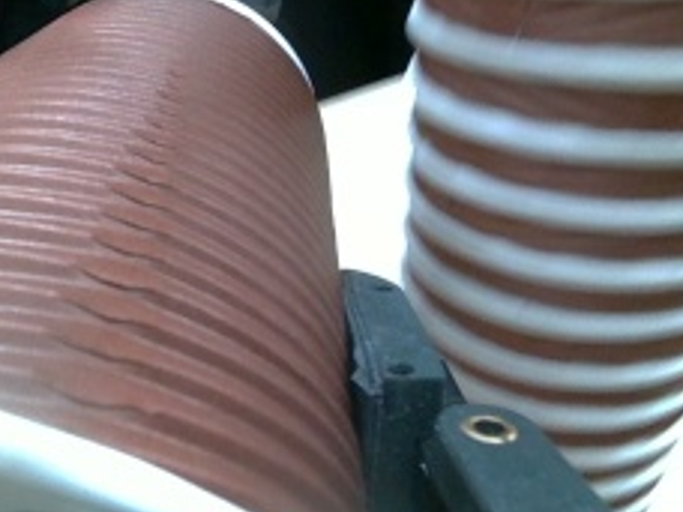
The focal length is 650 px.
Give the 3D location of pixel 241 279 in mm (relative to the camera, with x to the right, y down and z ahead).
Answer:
(-11, 3, 72)

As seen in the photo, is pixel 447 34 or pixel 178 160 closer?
pixel 178 160

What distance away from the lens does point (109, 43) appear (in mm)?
106

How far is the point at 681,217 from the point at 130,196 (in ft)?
0.365

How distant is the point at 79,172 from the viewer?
0.070 metres

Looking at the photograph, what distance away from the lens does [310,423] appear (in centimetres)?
6.7

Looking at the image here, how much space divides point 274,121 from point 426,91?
0.164 ft

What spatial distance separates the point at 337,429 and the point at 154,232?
3.0 cm

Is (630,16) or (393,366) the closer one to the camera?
(393,366)

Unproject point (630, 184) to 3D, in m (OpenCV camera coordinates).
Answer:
(0.056, -0.014, 0.135)

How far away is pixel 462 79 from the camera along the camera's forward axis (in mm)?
141

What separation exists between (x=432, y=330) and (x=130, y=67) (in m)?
0.106

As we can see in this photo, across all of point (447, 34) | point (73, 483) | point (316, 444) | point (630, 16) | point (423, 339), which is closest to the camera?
point (73, 483)

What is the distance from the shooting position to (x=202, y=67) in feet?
0.361

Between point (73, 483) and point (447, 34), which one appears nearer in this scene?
point (73, 483)

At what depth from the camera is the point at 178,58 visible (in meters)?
0.108

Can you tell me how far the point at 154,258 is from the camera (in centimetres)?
6.5

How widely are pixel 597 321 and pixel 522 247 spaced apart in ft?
0.077

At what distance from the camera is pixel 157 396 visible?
0.054 m

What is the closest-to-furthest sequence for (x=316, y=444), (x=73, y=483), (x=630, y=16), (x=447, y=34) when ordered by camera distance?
(x=73, y=483) < (x=316, y=444) < (x=630, y=16) < (x=447, y=34)

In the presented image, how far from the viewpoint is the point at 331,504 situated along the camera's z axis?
0.063 metres

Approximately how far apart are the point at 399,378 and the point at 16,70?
0.228 ft

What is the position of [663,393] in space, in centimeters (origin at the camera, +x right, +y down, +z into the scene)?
(7.6, 3.3, 16.4)
